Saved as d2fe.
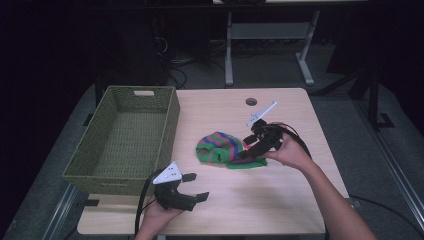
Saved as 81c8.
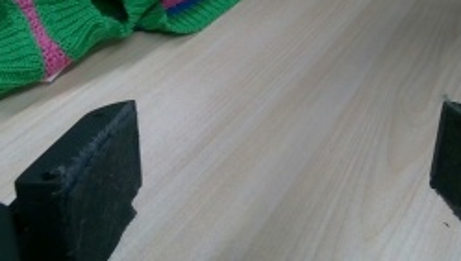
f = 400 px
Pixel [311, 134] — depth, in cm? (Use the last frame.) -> 20.1
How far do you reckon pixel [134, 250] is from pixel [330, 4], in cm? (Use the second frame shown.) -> 21.3
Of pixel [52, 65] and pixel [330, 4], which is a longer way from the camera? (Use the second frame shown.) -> pixel [330, 4]
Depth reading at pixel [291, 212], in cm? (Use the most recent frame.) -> 17.2
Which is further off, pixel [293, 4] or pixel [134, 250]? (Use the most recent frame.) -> pixel [293, 4]
